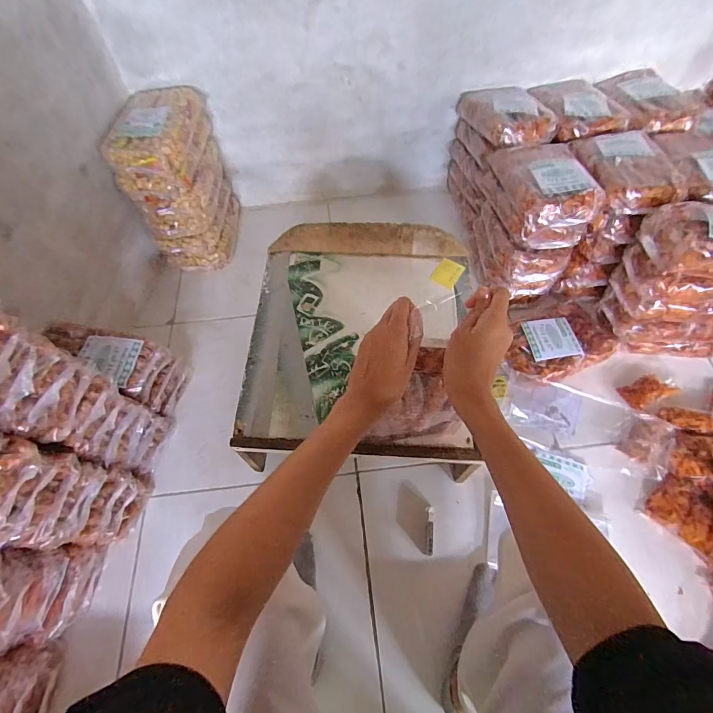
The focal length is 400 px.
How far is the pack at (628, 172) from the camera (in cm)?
81.4
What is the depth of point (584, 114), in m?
0.92
